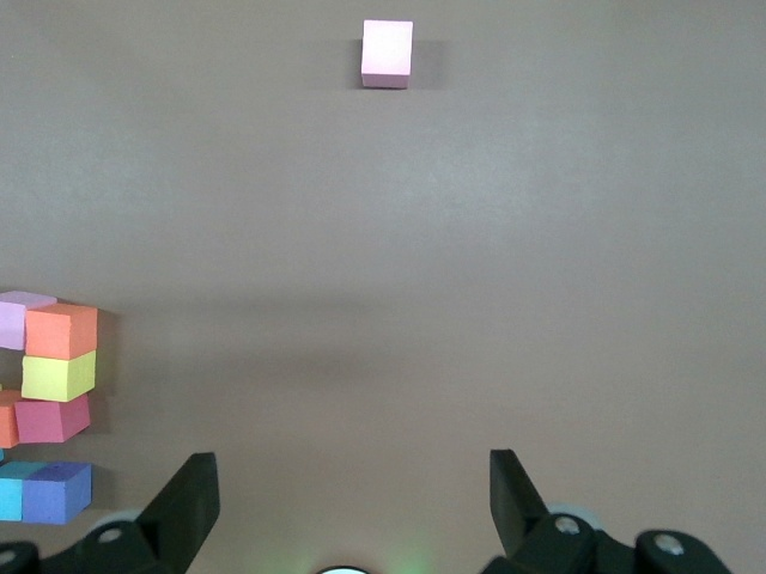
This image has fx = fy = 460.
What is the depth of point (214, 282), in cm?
66.0
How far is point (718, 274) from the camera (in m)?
0.642
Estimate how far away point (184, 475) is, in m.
0.129
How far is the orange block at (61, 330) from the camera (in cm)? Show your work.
Real size ≈ 7.6 cm
Opposite edges: (61, 304), (61, 358)
Apparent size = 358 − 304 = 54 px
Distance from the camera = focal length × real size ÷ apparent size = 460 × 7.6 ÷ 54 = 64.7 cm
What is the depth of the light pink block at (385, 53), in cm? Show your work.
Real size ≈ 5.7 cm
Opposite edges: (363, 53), (411, 55)
Apparent size = √((411 − 363)² + (55 − 53)²) = 48 px
Distance from the camera = focal length × real size ÷ apparent size = 460 × 5.7 ÷ 48 = 54.6 cm
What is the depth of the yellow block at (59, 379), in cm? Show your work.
Real size ≈ 5.8 cm
Opposite edges: (58, 359), (61, 401)
Apparent size = √((61 − 58)² + (401 − 359)²) = 42 px
Distance from the camera = focal length × real size ÷ apparent size = 460 × 5.8 ÷ 42 = 63.5 cm
